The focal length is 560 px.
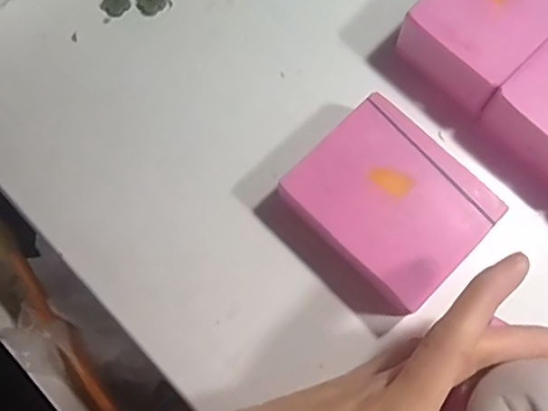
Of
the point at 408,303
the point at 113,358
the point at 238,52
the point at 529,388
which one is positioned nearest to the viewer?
the point at 529,388

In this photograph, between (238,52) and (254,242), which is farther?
(238,52)

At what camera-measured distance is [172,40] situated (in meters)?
0.304

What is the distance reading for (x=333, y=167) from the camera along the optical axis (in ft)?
0.830

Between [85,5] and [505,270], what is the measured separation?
25.3 centimetres

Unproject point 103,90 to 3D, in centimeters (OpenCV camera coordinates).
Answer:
(-8.9, -6.1, 30.0)

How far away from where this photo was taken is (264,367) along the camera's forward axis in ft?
0.833

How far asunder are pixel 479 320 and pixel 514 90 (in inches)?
4.50

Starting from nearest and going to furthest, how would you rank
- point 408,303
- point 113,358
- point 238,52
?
point 408,303 → point 238,52 → point 113,358

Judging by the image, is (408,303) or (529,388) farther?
(408,303)

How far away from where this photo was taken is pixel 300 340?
25.7 centimetres

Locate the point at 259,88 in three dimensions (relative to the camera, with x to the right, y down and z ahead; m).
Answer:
(-0.007, -0.061, 0.295)

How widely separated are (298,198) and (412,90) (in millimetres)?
90

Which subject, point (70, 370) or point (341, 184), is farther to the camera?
point (70, 370)

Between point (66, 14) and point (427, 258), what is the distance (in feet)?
0.746

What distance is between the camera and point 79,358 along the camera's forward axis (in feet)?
1.093

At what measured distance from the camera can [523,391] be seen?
19.3cm

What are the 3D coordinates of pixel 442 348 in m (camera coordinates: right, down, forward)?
(0.059, 0.050, 0.194)

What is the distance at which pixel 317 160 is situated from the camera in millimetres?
255

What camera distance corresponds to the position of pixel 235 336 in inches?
10.20

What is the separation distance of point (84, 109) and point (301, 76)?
115mm

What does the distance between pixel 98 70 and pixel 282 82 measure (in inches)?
3.86

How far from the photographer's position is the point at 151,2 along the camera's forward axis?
0.307 m
